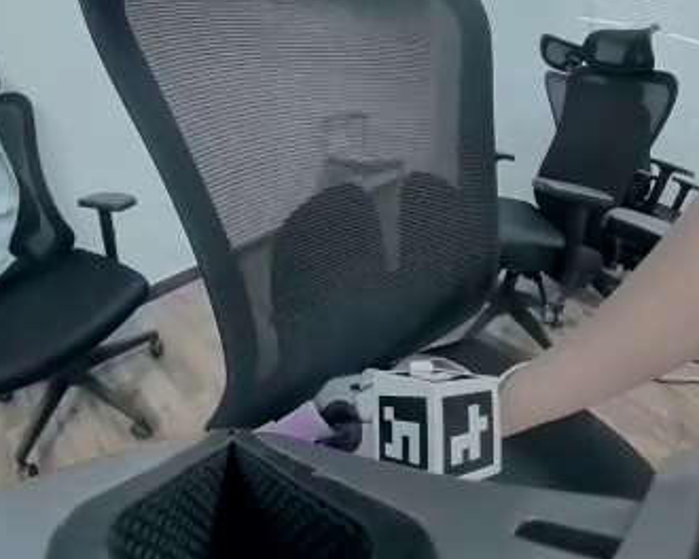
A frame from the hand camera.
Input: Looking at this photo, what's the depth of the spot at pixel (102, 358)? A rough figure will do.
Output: about 33 inches
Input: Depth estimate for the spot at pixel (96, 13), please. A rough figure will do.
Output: about 6 inches
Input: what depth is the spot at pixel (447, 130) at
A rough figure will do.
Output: about 16 inches
